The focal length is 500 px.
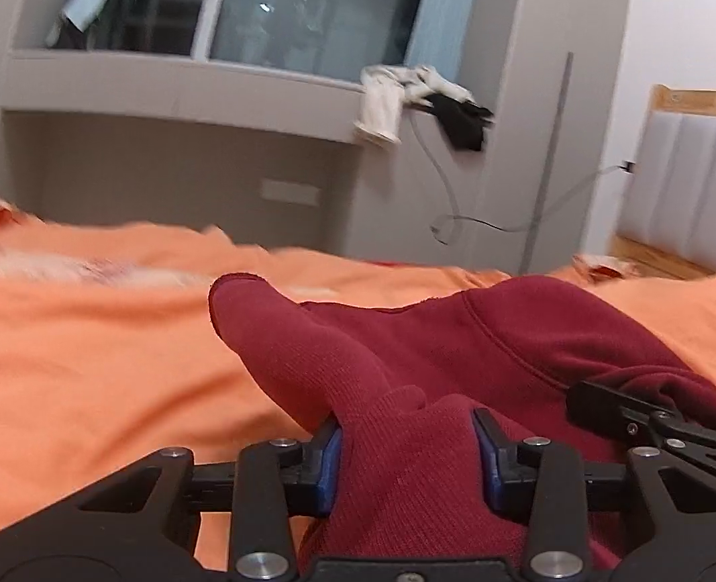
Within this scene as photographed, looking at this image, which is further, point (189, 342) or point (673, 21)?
point (673, 21)

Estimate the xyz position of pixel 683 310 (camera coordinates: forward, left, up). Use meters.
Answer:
(0.535, -0.403, -0.023)

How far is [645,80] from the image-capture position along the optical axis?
1658 millimetres

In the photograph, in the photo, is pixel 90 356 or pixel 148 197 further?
pixel 148 197

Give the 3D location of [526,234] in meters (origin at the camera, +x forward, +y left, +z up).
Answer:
(1.911, -0.662, 0.226)

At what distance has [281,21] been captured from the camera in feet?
7.37

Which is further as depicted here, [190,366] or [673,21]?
[673,21]

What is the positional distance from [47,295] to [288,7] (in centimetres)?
229.1

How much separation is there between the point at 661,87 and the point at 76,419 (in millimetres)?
1747

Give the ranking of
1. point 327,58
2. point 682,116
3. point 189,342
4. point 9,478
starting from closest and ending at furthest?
point 9,478, point 189,342, point 682,116, point 327,58

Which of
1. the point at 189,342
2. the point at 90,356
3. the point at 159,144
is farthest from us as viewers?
the point at 159,144

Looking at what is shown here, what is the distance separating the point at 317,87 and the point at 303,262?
2.544 feet

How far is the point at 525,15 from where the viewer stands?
1664mm

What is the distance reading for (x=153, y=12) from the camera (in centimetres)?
201.6

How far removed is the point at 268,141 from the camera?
6.905ft

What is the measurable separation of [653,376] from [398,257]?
1649 millimetres

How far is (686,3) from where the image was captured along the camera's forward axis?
141.1cm

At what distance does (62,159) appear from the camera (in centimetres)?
189.4

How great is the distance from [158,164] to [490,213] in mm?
1406

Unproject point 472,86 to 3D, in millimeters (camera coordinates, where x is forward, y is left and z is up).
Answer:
(1957, -461, 863)

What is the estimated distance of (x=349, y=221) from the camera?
1.76 metres

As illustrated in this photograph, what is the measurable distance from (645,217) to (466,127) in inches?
27.90

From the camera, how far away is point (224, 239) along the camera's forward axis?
3.742 ft
